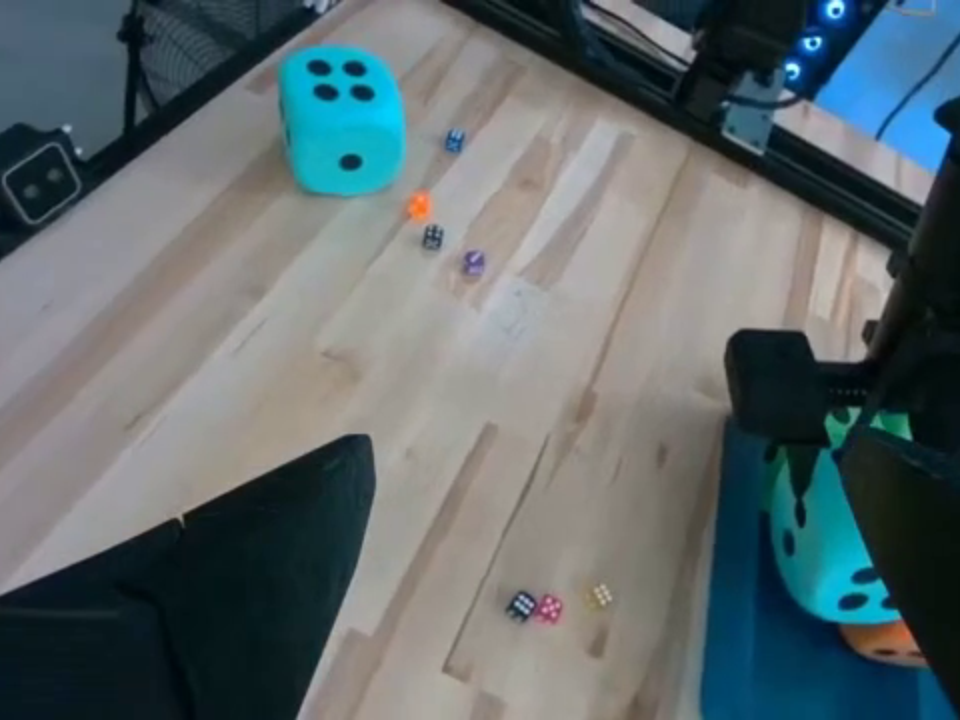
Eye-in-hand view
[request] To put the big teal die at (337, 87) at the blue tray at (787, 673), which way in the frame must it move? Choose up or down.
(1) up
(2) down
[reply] (2)
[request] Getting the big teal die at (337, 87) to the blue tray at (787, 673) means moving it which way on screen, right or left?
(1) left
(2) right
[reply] (2)
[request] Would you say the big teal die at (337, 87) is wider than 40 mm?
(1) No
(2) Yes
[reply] (2)
